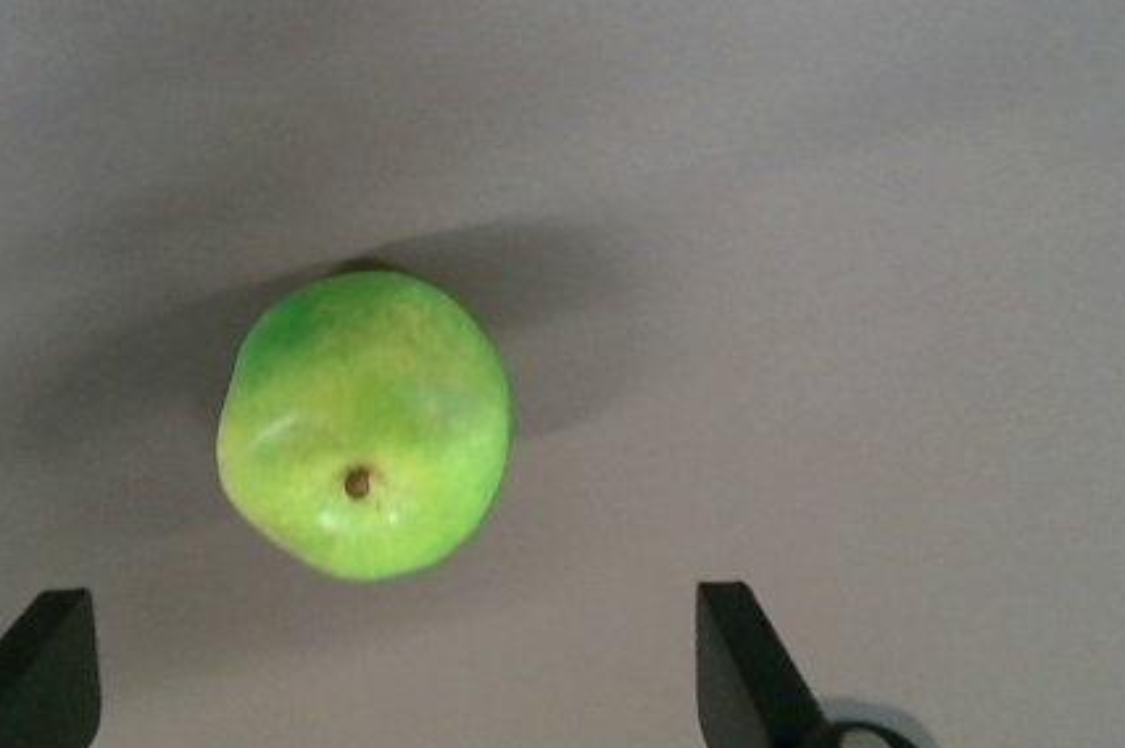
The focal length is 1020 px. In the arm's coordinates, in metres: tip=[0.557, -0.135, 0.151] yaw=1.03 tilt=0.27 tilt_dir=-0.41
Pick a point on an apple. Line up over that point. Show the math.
Apple: at (370, 420)
Spot straight below the gripper: (403, 272)
Error right in the picture ≈ -0.009 m
Error up in the picture ≈ -0.023 m
Picture right, in the arm's axes = (cos(yaw), sin(yaw)) = (cos(1.03), sin(1.03)) = (0.515, 0.857)
Picture up, in the arm's axes = (-sin(yaw), cos(yaw)) = (-0.857, 0.515)
Move = error right × picture right + error up × picture up = -0.009 × (0.515, 0.857) + (-0.023) × (-0.857, 0.515) = (0.015, -0.020) m
New position = tip + move = (0.557, -0.135) + (0.015, -0.020) = (0.572, -0.155) m
Length of the move = √(0.015² + (-0.020)²) = 0.025 m
Lined up before moving (within 0.02 m)? 0.025 ≥ 0.02, so no
